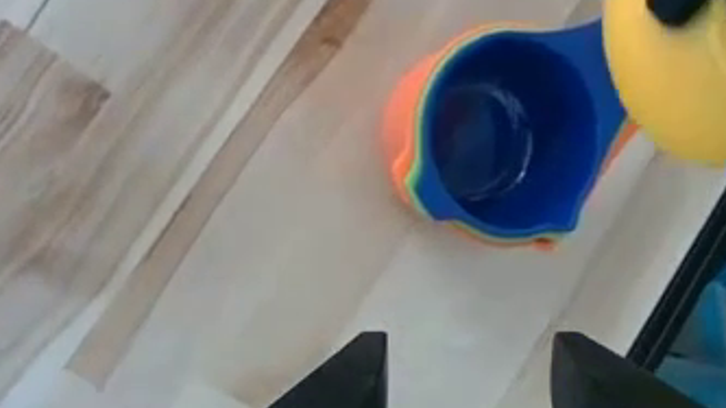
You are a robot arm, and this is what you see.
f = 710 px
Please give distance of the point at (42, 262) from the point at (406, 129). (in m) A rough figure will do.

Approx. 0.15 metres.

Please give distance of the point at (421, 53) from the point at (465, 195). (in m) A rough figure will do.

Approx. 0.07 metres.

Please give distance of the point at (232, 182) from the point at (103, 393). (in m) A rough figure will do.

Approx. 0.10 metres.

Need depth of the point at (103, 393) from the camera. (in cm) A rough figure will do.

Approx. 28 centimetres.

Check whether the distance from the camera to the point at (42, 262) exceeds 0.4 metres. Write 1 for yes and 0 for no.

0

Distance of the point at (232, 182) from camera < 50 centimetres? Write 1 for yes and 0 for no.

1

